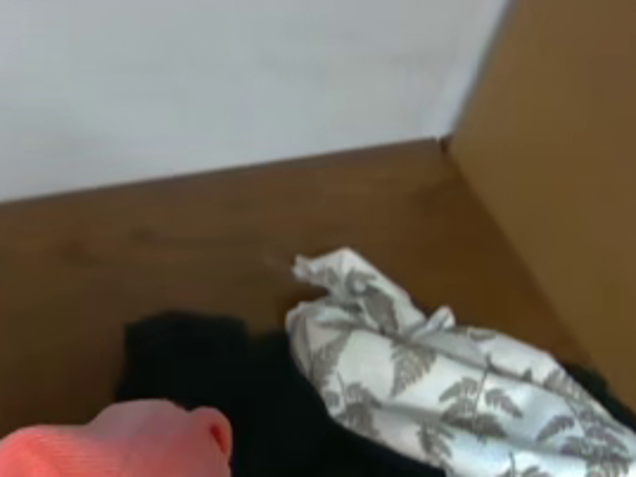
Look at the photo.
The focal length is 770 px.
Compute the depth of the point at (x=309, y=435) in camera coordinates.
65.2 centimeters.

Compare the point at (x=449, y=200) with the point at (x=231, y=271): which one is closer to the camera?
The point at (x=231, y=271).

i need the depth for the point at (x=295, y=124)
85.2 centimeters.

